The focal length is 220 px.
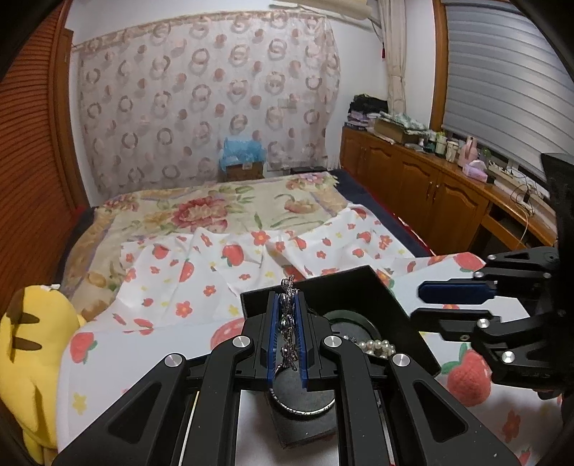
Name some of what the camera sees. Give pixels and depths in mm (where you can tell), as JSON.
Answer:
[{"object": "ornate silver hair comb", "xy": [288, 324], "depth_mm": 103}, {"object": "yellow plush toy", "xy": [32, 351]}, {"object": "black jewelry box", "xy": [359, 283], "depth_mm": 211}, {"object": "dark green bangle", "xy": [350, 319]}]

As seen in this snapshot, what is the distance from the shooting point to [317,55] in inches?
54.77

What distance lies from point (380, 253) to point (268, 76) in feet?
5.442

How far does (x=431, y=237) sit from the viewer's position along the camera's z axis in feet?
4.082

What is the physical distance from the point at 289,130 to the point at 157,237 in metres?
1.511

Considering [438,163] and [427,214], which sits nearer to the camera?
[438,163]

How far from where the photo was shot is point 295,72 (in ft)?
4.788

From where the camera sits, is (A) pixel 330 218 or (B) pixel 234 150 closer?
(A) pixel 330 218

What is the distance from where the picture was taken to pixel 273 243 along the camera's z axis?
65.4 cm

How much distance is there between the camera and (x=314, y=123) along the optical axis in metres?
1.780

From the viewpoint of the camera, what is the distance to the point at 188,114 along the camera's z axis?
4.681 feet

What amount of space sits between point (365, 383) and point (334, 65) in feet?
7.275

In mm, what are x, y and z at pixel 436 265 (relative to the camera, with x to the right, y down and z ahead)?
(238, 34, 291)

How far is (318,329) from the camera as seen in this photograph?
0.092 metres

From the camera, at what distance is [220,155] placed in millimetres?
1743

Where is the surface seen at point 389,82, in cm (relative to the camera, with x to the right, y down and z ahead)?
(92.7, -145.6, 144.2)

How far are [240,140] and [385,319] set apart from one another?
6.158 feet

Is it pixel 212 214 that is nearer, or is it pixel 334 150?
pixel 212 214
